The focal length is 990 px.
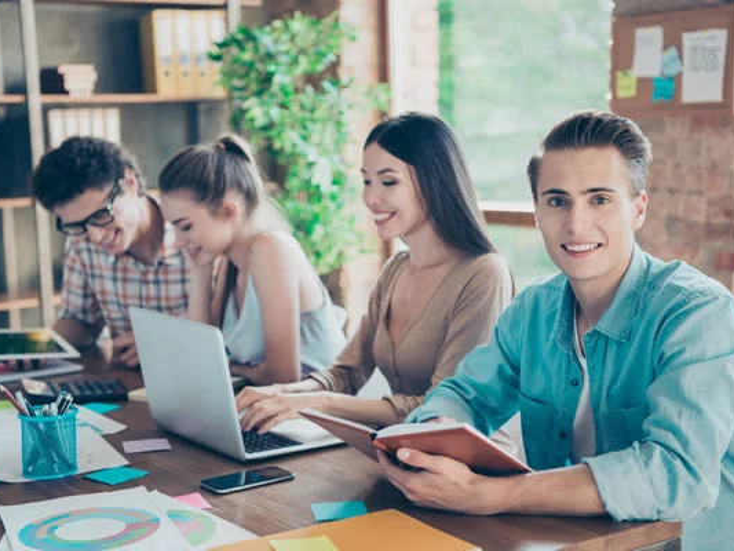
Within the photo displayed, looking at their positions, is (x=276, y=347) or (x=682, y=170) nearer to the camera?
(x=276, y=347)

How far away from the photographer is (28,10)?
407 cm

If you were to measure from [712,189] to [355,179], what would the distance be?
6.36 ft

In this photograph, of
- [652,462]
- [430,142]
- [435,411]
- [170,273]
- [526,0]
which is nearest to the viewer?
[652,462]

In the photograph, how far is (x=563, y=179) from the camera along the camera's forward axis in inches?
63.0

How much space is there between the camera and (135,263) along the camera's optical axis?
9.59 feet

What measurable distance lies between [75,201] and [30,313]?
1997 millimetres

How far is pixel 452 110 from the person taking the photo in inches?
190

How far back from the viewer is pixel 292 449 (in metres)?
1.76

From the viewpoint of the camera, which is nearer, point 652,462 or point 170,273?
point 652,462

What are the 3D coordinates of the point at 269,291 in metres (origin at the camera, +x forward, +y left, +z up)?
(2.39, 0.24, -0.04)

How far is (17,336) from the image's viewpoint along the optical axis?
268cm

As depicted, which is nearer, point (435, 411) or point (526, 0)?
point (435, 411)

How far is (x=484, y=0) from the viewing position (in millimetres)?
4569

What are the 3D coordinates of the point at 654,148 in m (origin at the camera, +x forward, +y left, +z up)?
(3.36, -0.97, 0.43)

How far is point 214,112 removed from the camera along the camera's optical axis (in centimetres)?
497

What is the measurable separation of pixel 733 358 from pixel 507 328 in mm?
455

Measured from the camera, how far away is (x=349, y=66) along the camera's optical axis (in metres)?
4.72

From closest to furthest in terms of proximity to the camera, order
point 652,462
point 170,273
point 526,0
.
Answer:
1. point 652,462
2. point 170,273
3. point 526,0

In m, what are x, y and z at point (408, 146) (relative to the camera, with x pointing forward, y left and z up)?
(2.14, -0.09, 0.28)

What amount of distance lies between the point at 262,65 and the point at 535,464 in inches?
115

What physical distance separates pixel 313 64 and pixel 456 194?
2387mm

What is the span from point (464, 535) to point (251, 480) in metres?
0.41
